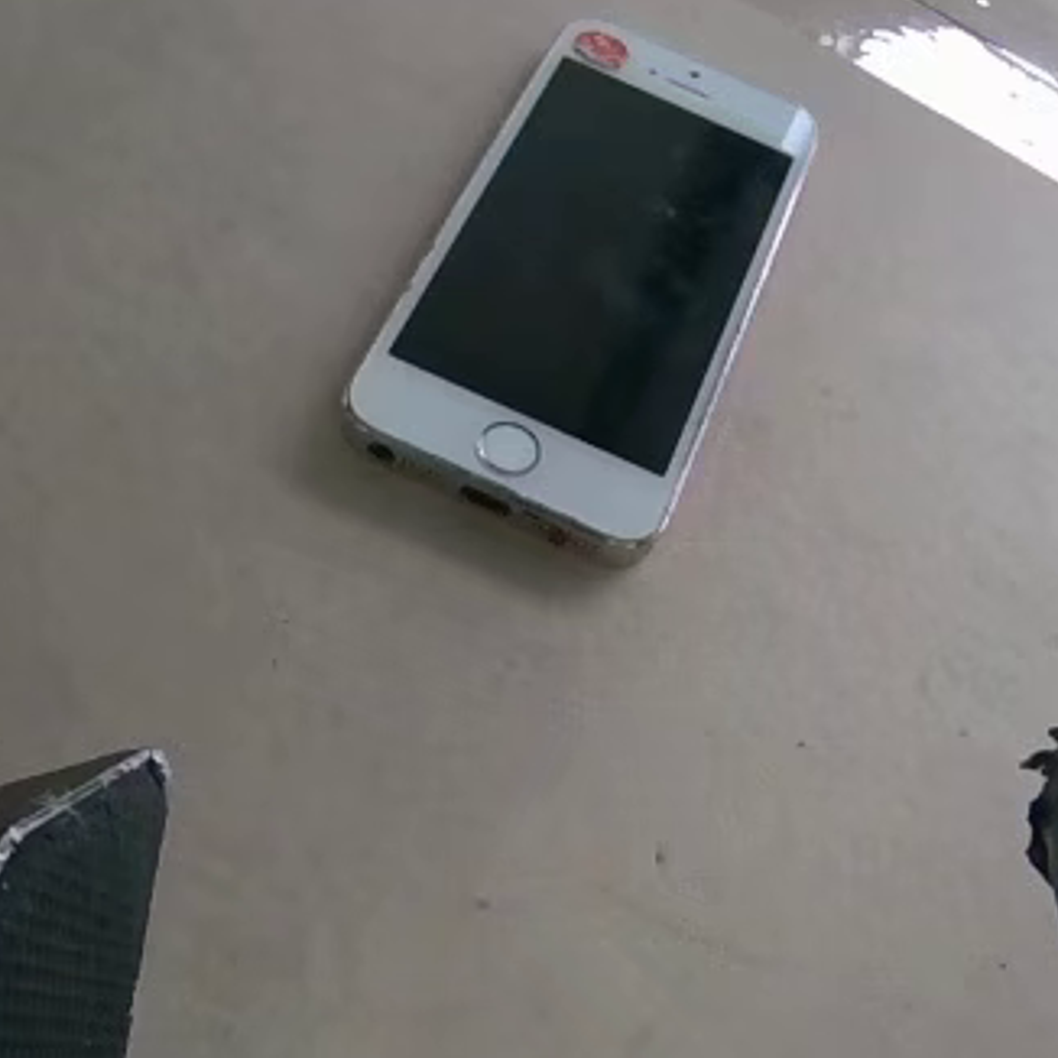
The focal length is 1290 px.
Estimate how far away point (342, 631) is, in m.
0.19
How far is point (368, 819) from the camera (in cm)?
17.5
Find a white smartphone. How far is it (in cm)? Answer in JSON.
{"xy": [550, 358], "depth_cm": 21.2}
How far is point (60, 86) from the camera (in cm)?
22.4
